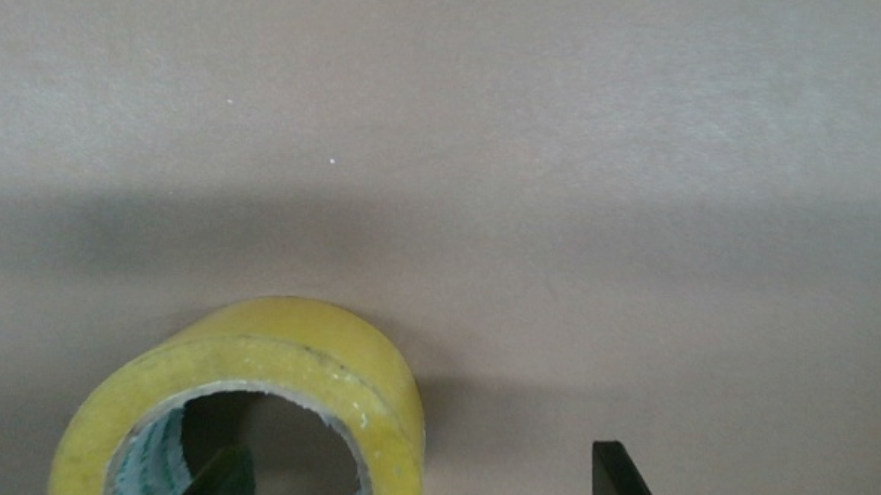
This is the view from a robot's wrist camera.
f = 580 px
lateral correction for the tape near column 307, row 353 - 3.1 centimeters to the left
